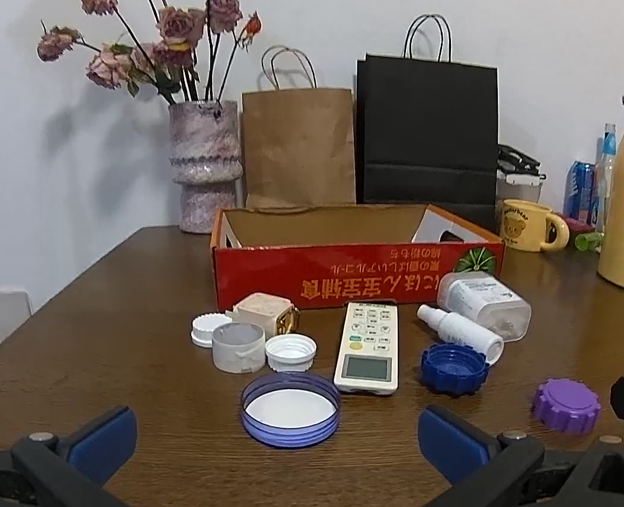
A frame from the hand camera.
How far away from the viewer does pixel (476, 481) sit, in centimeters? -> The camera is 7.3 cm from pixel (476, 481).
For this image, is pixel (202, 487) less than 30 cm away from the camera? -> Yes.
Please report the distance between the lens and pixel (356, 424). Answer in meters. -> 0.283 m or so.
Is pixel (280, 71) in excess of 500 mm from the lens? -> Yes.
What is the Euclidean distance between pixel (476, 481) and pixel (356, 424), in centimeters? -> My estimate is 22.2 cm.
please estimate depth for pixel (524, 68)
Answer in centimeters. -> It's roughly 83.5 cm from the lens.
